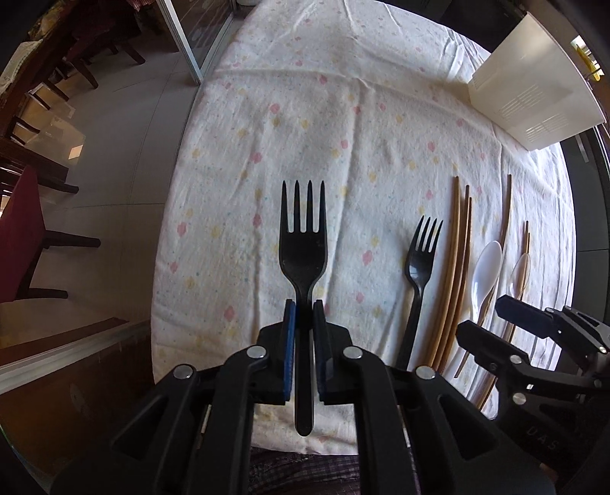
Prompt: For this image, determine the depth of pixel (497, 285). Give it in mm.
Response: Looks like 177 mm.

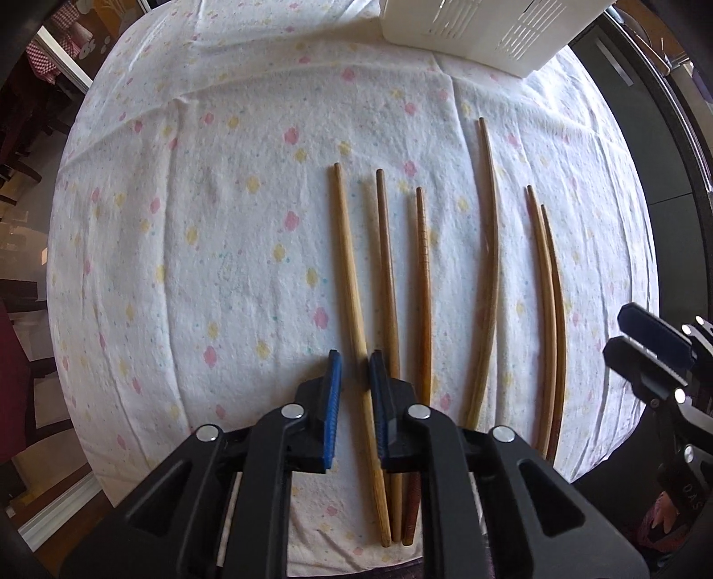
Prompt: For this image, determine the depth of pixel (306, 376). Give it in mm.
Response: Looks like 129 mm.

